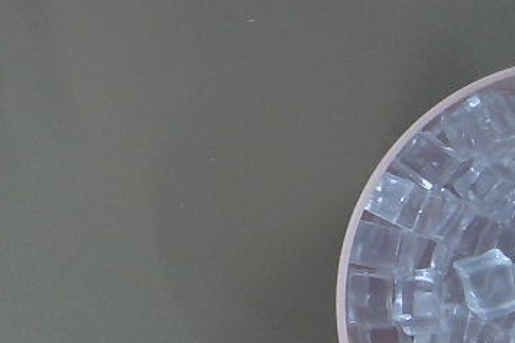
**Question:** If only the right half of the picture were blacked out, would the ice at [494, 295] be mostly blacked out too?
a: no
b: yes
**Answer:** b: yes

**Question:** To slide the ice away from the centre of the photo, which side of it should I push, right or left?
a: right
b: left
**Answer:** b: left

